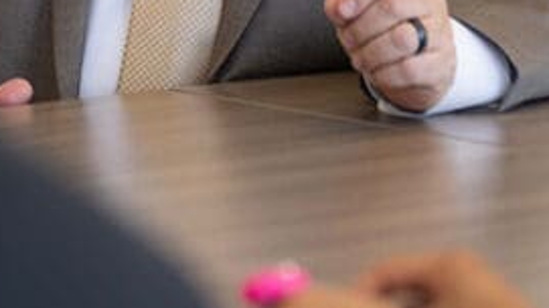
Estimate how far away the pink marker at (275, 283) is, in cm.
154.3
